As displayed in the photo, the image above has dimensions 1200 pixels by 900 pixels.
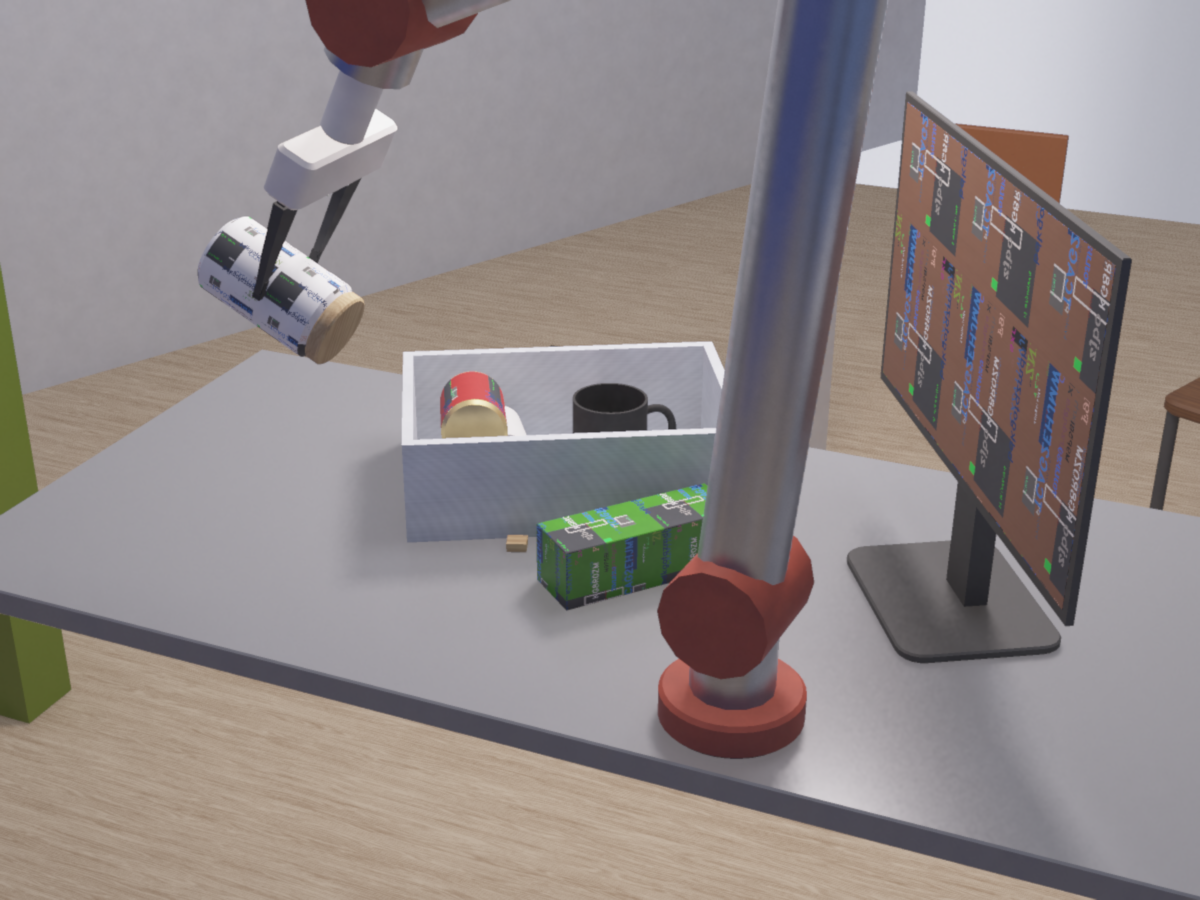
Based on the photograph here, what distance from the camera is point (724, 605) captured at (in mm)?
1373

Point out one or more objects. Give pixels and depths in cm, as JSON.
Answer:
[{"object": "block", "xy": [517, 543], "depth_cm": 175.7}, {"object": "can", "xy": [472, 407], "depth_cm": 176.1}]

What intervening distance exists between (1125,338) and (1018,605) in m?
3.42

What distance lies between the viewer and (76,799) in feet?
9.37

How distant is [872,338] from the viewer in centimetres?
482.3

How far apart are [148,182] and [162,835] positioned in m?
2.26

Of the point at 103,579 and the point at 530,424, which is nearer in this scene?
the point at 103,579

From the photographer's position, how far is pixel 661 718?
4.817 feet

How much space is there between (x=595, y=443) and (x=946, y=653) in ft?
1.44

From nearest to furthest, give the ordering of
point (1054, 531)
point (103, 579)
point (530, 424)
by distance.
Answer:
point (1054, 531), point (103, 579), point (530, 424)

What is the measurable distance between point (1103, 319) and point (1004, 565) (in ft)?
1.67

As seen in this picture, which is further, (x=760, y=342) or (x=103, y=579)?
(x=103, y=579)

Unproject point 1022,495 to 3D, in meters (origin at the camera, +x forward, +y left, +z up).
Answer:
(1.451, -0.381, -0.041)

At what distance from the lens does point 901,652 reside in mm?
1577

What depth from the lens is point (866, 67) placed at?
1.18 meters

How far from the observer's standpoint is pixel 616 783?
114.34 inches

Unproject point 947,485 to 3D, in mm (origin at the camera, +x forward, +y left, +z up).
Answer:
(1912, -413, -42)

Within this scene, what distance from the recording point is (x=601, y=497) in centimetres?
178.0
